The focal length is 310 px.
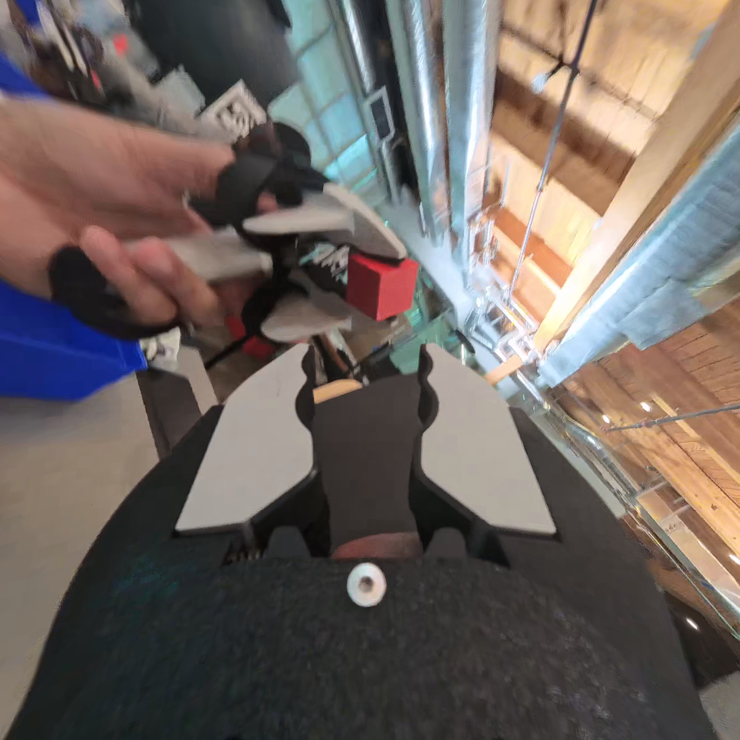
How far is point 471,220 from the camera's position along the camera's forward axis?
4299 mm

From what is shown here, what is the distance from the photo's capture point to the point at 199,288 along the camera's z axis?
16.2 centimetres

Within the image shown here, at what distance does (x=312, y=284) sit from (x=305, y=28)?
5.847m

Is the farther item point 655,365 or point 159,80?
point 655,365

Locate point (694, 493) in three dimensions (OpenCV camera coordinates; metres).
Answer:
(4.130, 1.575, 3.966)

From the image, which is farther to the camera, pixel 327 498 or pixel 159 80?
pixel 159 80

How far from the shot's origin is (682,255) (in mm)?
1664

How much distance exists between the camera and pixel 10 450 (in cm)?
32.1

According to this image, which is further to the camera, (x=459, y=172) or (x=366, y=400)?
(x=459, y=172)

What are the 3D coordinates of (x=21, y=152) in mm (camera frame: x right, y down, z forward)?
(-146, -90, 129)

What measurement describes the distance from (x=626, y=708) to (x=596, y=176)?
3829 millimetres

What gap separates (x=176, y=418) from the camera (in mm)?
553

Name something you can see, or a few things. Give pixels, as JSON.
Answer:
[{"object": "blue sleeve", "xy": [59, 344]}]

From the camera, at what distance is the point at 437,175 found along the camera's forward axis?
167.91 inches

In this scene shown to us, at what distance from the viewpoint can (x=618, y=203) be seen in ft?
7.037

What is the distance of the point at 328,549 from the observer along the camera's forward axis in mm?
368

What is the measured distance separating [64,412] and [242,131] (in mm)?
1657

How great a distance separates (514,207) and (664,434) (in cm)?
365.7
